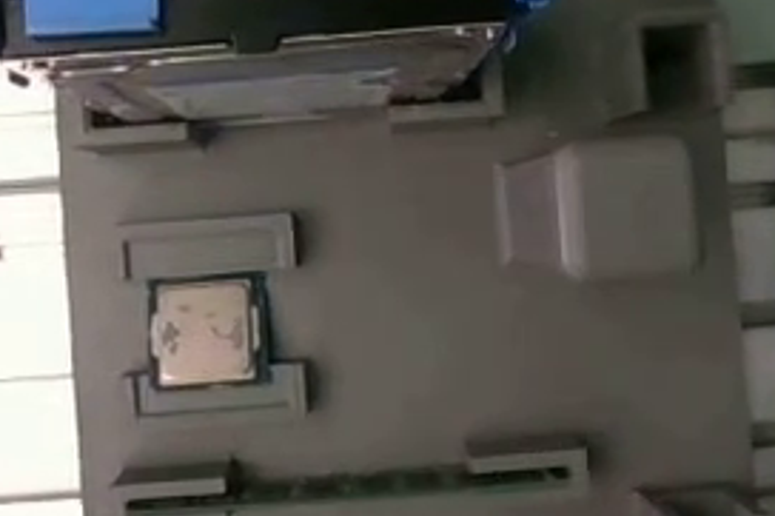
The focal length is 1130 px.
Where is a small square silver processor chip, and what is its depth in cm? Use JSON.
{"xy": [206, 323], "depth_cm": 35.7}
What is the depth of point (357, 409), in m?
0.365
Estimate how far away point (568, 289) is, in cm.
36.8
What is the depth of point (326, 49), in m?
0.237
